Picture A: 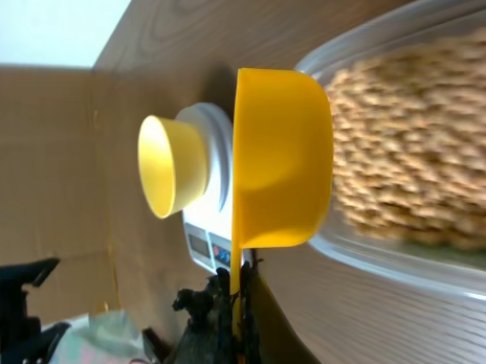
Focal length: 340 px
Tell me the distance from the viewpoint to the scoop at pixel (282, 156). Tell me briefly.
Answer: Roughly 10.6 centimeters.
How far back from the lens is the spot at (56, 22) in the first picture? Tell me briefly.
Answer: Roughly 73.4 centimeters from the viewpoint.
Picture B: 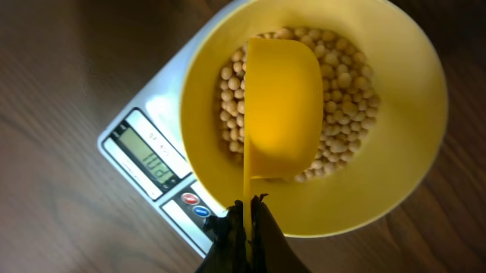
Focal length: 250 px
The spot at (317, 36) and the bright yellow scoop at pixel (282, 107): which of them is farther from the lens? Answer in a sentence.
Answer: The spot at (317, 36) is the more distant one.
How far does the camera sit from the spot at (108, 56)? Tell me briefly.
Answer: Approximately 20.1 centimeters.
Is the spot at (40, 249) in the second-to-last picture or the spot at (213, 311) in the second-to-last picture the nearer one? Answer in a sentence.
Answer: The spot at (213, 311) in the second-to-last picture is nearer the lens.
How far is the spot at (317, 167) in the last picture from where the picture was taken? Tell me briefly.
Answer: 15.4 centimeters from the camera.
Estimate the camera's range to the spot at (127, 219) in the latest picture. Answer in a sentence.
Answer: The camera is 24.3 centimeters from the spot at (127, 219) in the latest picture.
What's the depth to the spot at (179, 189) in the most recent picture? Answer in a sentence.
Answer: The camera is 20.5 centimeters from the spot at (179, 189) in the most recent picture.
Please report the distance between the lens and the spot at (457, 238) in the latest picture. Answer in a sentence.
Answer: I'd say 20.6 centimeters.
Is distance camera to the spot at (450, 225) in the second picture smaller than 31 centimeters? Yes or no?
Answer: Yes.
